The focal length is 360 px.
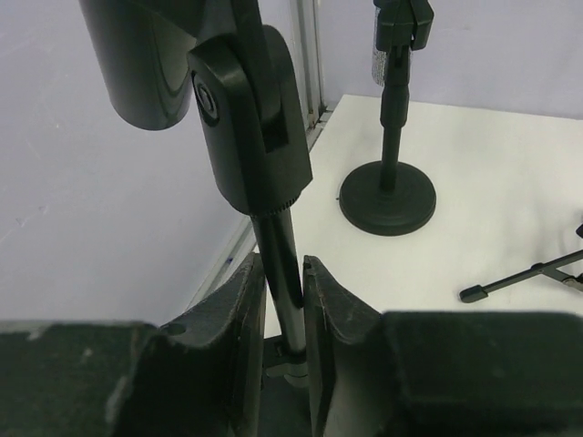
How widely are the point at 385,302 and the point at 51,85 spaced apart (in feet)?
1.023

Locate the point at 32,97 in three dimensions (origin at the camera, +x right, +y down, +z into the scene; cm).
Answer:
(-15.7, -7.4, 21.3)

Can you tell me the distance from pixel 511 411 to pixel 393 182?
0.386 m

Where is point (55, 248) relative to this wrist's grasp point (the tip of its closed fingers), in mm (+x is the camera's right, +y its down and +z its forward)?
(-163, 1, 99)

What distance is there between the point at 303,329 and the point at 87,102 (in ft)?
0.722

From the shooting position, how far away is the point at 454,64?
483mm

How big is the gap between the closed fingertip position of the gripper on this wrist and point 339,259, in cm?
23.5

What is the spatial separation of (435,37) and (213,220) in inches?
14.74

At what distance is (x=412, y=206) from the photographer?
1.292 ft

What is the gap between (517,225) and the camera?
375 mm

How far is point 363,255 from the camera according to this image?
0.376 m

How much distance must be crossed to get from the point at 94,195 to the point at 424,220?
31.7cm

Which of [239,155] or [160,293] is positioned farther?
[160,293]

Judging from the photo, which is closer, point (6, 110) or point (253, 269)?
point (253, 269)

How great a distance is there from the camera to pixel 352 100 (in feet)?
1.867

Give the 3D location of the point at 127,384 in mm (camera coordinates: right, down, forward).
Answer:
(-14, 14, 31)

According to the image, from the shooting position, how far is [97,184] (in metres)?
0.268

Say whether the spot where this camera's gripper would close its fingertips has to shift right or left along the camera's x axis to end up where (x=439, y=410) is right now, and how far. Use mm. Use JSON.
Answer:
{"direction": "right", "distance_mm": 16}

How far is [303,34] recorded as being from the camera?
1.689 feet

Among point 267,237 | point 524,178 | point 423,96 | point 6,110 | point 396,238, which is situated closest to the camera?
point 267,237

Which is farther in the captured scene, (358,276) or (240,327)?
(358,276)

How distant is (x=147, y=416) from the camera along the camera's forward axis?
3.2cm

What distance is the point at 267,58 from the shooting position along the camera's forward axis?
0.248ft

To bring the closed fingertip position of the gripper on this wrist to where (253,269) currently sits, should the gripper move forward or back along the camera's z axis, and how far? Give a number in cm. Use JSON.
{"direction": "back", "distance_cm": 2.6}

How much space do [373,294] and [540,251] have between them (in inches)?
6.79

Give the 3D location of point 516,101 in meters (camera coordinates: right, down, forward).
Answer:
(0.306, -0.163, 0.485)

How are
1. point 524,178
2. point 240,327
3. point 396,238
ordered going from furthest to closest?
point 524,178 → point 396,238 → point 240,327
